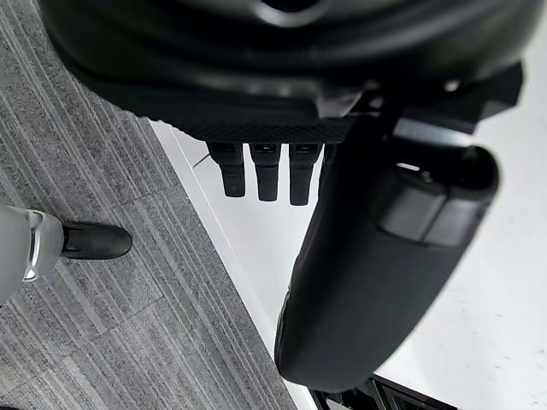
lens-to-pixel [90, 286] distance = 49.4 cm.
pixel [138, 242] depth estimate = 54.7 cm.
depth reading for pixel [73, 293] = 47.8 cm.
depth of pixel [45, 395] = 44.0 cm.
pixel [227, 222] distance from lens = 52.9 cm.
